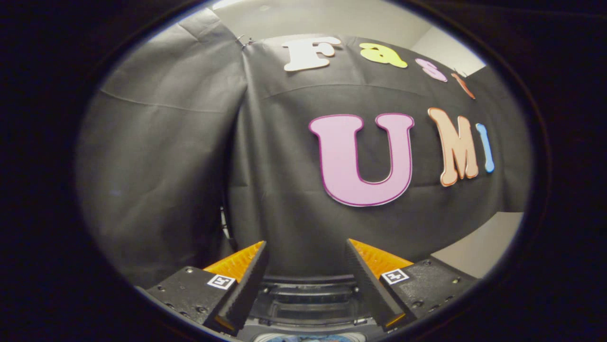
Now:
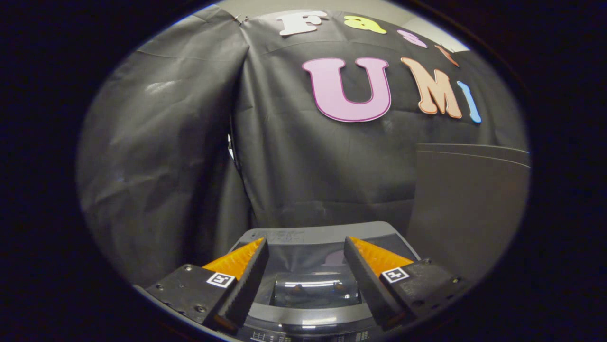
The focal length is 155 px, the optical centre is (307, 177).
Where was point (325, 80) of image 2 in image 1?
[337, 151]
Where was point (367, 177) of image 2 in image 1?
hidden
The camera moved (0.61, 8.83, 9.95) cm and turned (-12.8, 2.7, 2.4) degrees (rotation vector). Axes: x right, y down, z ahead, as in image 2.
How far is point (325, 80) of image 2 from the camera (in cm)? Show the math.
In image 1: (337, 151)
Lens distortion: too large to triangulate
Depth by eye ~ 33.0 cm
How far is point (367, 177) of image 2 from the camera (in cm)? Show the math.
In image 1: hidden, so can't triangulate
Depth by eye ~ 38.1 cm
